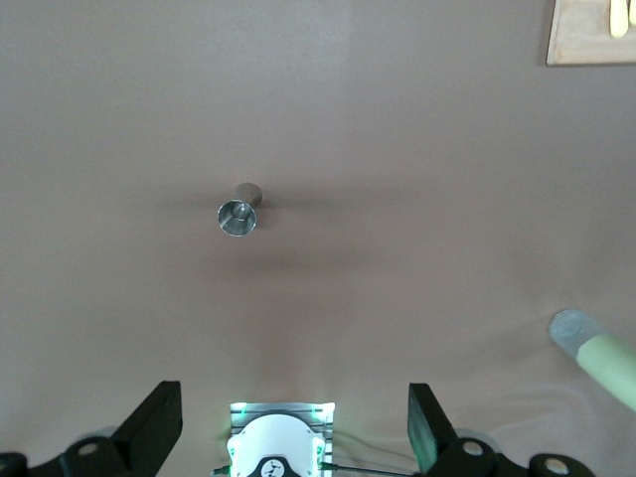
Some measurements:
Prompt: distance camera the jigger at <238, 211>
Measure in meters.
Response: 0.495 m

Prompt: distance from camera to point <256, 312> (meters)?
Response: 0.662 m

Prompt: How far away does point <212, 89> sit from the point where this was shot (meters)?
Response: 0.530 m

Prompt: Is it more than 1.6 m from the camera to point <392, 320>? Reply YES or NO.
Response: NO

Prompt: Looking at this photo, is point <379, 458> farther from the camera than point <305, 222>? Reply YES or NO.
Response: YES

Prompt: distance the jigger at <238, 211> and point <141, 102>
Measure in meters.
Response: 0.213 m

Prompt: Could you work out the distance between point <392, 320> and point <212, 89> (meters)?
Response: 0.472 m

